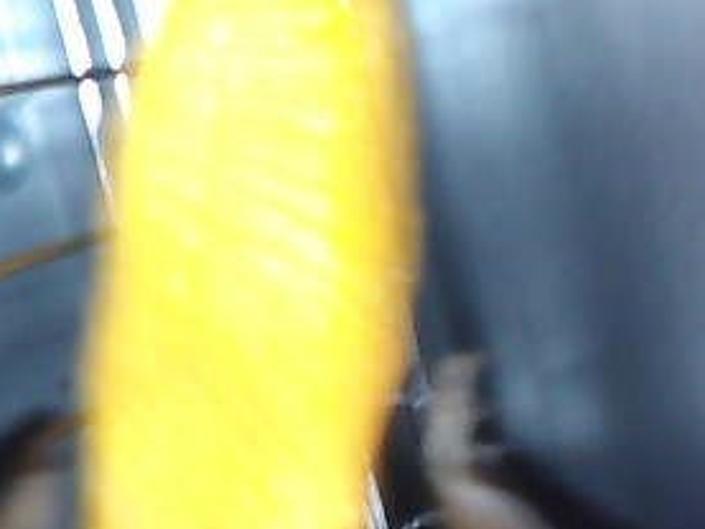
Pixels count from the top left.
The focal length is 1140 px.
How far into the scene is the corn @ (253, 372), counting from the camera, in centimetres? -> 12.5 cm
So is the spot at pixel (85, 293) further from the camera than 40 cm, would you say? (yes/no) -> No
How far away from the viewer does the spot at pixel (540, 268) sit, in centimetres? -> 29.4 cm
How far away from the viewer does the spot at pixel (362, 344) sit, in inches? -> 5.0 in
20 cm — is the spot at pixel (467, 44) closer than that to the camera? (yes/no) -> No
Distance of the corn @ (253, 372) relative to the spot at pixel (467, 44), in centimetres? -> 17.7 cm
